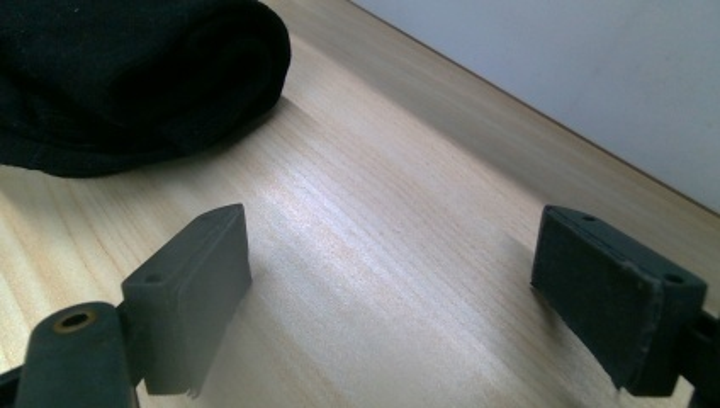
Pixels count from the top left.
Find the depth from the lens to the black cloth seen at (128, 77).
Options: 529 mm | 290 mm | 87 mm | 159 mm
87 mm
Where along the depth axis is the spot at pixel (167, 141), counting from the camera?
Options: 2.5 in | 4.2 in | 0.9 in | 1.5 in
4.2 in
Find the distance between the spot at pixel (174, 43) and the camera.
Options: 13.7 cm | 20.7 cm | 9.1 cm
9.1 cm
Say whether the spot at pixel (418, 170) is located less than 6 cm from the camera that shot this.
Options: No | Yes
No
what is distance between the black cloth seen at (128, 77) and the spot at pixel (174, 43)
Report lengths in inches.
0.5 in.
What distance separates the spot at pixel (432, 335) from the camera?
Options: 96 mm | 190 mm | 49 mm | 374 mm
96 mm
